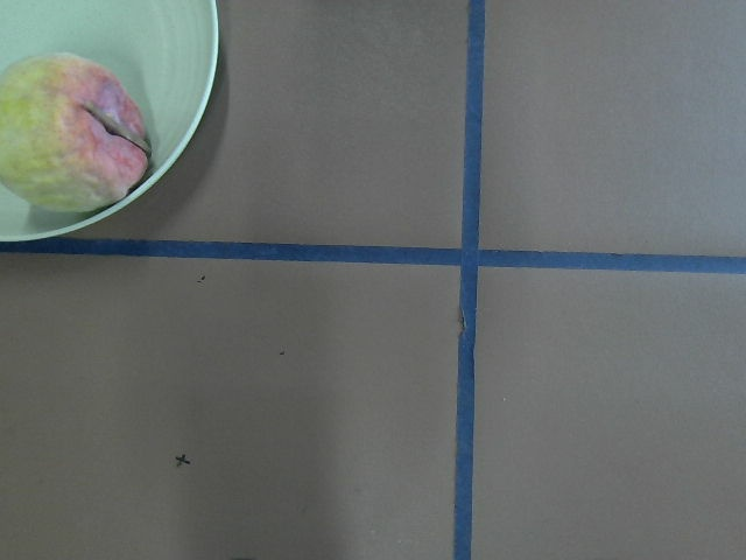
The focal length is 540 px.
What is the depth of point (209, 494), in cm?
31.7
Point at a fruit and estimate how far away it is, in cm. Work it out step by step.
Location: (74, 146)
Edge pixels: (74, 55), (74, 210)
Span in pixels = 210 − 55 = 155 px
Physical span ≈ 7.6 cm
Distance from the camera = focal length × physical span ÷ span in pixels = 540 × 7.6 ÷ 155 = 26.5 cm
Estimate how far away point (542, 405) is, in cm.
32.0
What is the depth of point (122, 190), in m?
0.28
